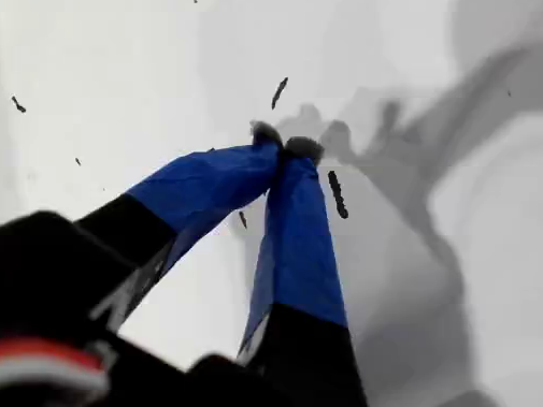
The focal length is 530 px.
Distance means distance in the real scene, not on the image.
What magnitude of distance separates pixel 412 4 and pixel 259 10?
58mm

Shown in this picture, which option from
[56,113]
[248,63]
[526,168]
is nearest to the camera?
[526,168]

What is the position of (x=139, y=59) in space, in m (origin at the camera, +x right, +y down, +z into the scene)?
(-0.058, -0.063, 0.232)

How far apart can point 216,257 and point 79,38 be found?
0.120 m

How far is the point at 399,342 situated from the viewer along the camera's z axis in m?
0.197

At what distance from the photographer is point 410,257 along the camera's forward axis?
0.190 metres

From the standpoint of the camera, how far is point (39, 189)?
0.890ft

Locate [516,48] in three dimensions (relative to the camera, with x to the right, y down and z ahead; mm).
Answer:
(77, -49, 166)

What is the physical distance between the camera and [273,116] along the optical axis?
0.207 m

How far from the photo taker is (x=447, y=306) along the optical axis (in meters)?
0.187

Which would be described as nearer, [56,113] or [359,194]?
[359,194]

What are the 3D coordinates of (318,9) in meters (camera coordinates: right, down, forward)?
(0.017, -0.071, 0.193)

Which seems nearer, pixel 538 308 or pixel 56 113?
pixel 538 308

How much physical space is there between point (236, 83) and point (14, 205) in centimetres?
14.8

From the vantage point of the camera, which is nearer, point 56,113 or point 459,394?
point 459,394

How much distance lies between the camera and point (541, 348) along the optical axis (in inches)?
6.89

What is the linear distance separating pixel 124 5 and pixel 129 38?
0.014 metres

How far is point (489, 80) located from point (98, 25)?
169 millimetres

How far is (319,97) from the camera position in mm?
198

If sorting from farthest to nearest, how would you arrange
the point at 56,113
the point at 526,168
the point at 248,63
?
the point at 56,113 > the point at 248,63 > the point at 526,168

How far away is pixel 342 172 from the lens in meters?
0.198

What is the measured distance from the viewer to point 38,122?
0.871ft

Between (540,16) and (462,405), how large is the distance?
13.3 cm
